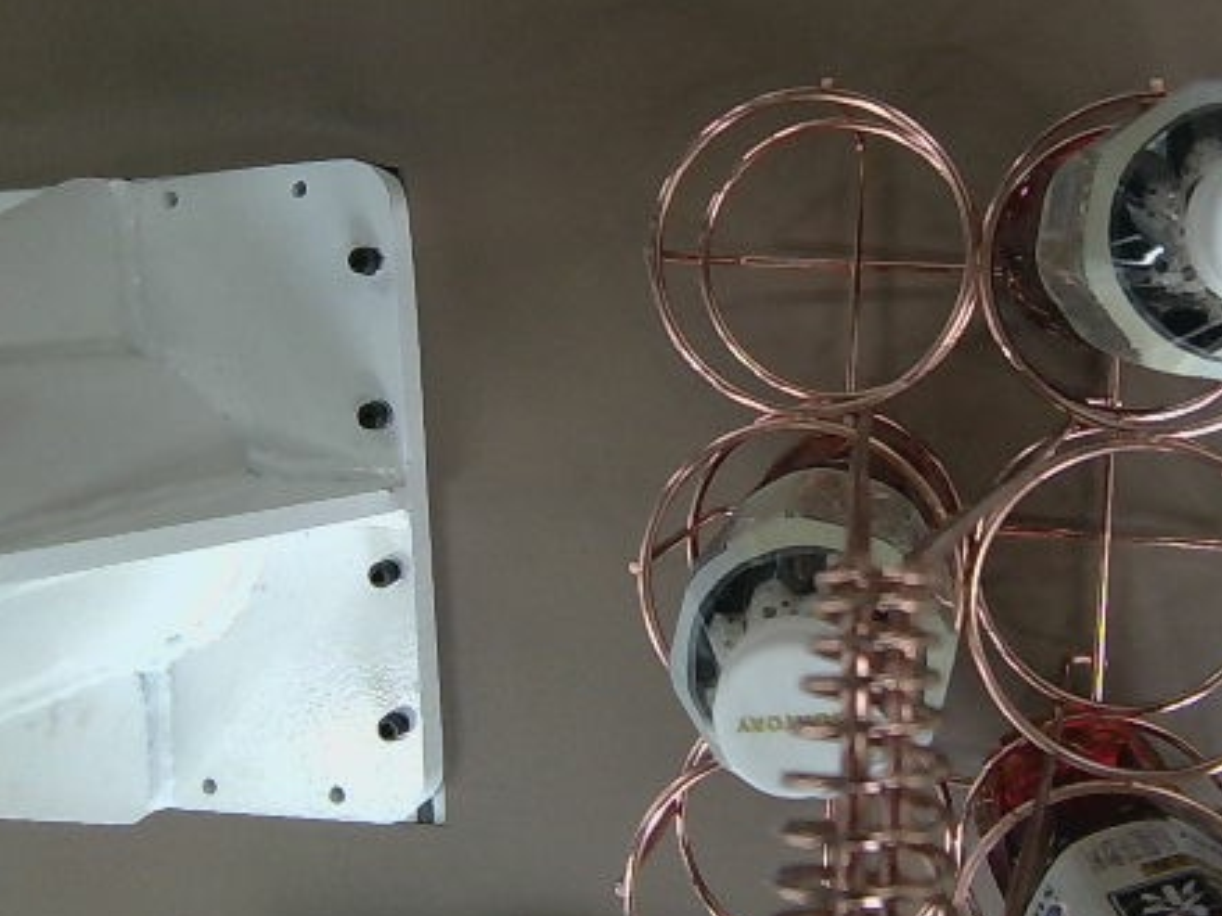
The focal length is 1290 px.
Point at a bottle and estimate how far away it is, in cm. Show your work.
Position in the image: (1215, 232)
Edge pixels: (1175, 371), (1216, 84)
Apparent size = sqrt((1216 - 1175)^2 + (371 - 84)^2) = 290 px
Actual size ≈ 6.5 cm
Distance = focal length * actual size / apparent size = 1290 * 6.5 / 290 = 28.9 cm
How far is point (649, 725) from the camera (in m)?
0.484
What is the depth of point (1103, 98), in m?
0.433
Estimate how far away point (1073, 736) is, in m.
0.419
